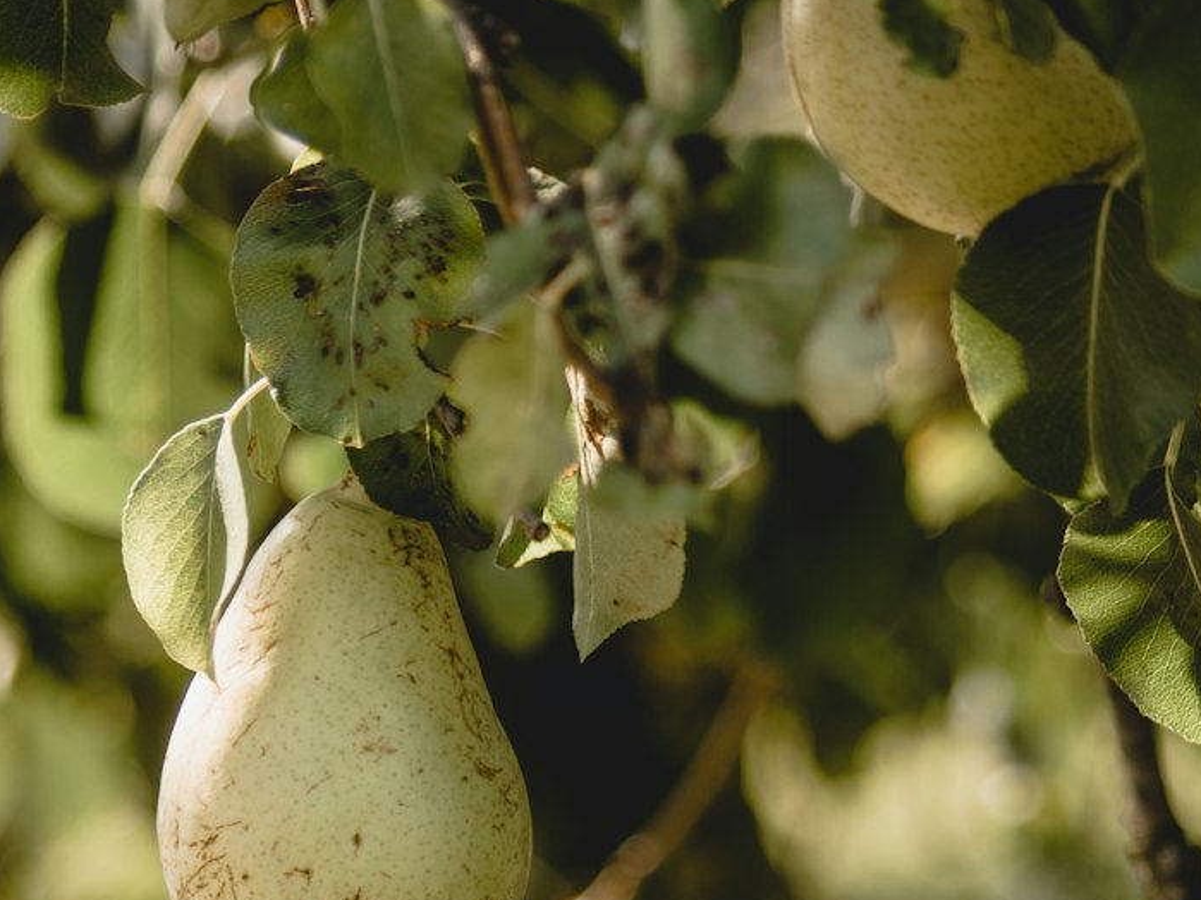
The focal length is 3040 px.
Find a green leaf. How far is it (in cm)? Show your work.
Position in the image: (107, 354)
Opposite edges: (59, 514), (148, 210)
Span in pixels = sqrt((148 - 59)^2 + (514 - 210)^2) = 317 px
Physical span: about 7.4 cm
Depth = focal length * physical span / span in pixels = 3040 * 7.4 / 317 = 71.0 cm
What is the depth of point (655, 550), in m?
0.470
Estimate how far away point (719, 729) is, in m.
0.981
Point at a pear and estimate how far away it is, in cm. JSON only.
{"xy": [346, 782], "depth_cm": 51.7}
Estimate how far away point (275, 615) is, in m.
0.536
